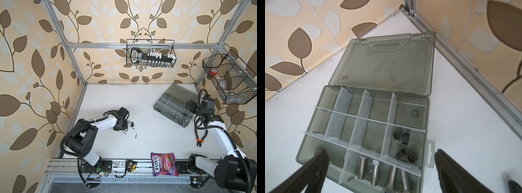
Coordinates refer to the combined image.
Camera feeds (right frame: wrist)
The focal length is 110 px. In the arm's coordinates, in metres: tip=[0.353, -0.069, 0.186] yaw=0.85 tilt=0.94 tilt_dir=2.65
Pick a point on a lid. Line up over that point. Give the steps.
Lid: pixel (383, 67)
Going straight down, the gripper lands at: (402, 150)
Gap right in the image ≈ -0.038 m
Gap up in the image ≈ 0.216 m
Image right, in the arm's axes = (cos(yaw), sin(yaw)) = (cos(0.85), sin(0.85)) = (0.660, 0.751)
Image up, in the arm's axes = (-sin(yaw), cos(yaw)) = (-0.751, 0.660)
Move = gap right * image right + gap up * image up = -0.038 * (0.660, 0.751) + 0.216 * (-0.751, 0.660) = (-0.187, 0.114) m
New position = tip + move = (0.353, -0.069) + (-0.187, 0.114) = (0.166, 0.045) m
Distance to move = sqrt((-0.187)^2 + 0.114^2) = 0.219 m
Lined up to begin with (within 0.02 m)? 0.219 >= 0.02, so no
